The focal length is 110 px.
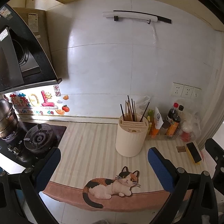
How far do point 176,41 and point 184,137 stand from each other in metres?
0.594

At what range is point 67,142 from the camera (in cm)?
60.8

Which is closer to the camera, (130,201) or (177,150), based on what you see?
(130,201)

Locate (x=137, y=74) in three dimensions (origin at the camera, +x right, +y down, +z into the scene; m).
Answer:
(0.139, -0.206, 0.539)

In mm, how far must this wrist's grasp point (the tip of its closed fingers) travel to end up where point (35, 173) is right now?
88

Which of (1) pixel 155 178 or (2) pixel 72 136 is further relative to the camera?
(2) pixel 72 136

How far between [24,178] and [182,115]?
0.762 meters

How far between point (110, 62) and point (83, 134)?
0.475 m

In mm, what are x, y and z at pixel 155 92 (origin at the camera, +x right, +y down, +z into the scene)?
(261, -121, 595)

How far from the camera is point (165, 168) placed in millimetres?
76

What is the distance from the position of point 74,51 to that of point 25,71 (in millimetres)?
321

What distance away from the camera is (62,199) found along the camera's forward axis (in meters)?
0.331

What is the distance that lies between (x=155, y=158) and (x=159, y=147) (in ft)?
1.899

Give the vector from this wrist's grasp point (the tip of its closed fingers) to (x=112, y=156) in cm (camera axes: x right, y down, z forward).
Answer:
(1.3, 20.5, 41.9)

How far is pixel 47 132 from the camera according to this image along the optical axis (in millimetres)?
616

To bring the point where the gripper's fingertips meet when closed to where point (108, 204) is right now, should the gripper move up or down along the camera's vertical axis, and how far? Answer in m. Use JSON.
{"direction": "down", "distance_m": 0.370}

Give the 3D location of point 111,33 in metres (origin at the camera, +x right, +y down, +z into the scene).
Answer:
(0.005, -0.381, 0.411)

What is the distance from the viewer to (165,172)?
0.075 m

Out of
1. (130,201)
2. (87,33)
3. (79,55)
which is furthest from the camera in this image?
(79,55)

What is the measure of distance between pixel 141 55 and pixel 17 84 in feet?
2.105

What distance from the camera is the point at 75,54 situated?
47.9cm

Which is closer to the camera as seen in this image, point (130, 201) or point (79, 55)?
point (130, 201)

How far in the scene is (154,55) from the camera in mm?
463

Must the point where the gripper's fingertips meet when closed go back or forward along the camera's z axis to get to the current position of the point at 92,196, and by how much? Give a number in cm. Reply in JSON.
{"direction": "forward", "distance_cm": 23.7}

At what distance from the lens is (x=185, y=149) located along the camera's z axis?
1.826 ft

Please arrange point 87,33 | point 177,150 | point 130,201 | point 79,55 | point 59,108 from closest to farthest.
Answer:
point 130,201 < point 87,33 < point 79,55 < point 177,150 < point 59,108
